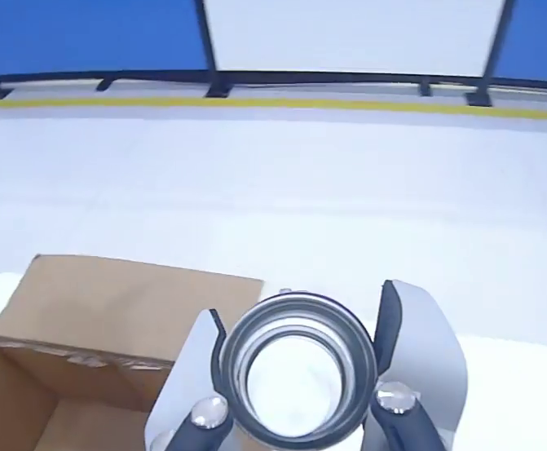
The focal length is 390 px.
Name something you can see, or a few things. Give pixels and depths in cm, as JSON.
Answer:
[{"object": "can", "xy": [297, 386], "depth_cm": 9.6}, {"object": "box", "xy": [9, 428], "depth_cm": 46.9}]

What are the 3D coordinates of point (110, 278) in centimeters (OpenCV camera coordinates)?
(-19.2, 6.6, 47.5)

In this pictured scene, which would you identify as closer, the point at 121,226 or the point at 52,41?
the point at 121,226

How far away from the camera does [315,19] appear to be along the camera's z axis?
7.214 feet

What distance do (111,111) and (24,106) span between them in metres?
0.554

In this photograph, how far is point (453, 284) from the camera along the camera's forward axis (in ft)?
4.458

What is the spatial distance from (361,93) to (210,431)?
8.067 feet

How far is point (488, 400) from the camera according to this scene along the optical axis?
475 millimetres

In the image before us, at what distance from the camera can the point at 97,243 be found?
1647 mm

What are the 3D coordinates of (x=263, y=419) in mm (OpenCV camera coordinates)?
(-3, 49, 94)

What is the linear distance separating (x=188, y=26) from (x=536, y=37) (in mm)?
1830

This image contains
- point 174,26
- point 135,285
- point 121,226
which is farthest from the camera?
point 174,26

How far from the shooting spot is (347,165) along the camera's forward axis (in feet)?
6.233

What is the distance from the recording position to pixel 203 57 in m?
2.436

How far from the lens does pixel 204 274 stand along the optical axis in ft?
1.530

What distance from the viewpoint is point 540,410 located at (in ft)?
1.497

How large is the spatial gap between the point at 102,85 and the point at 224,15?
35.29 inches
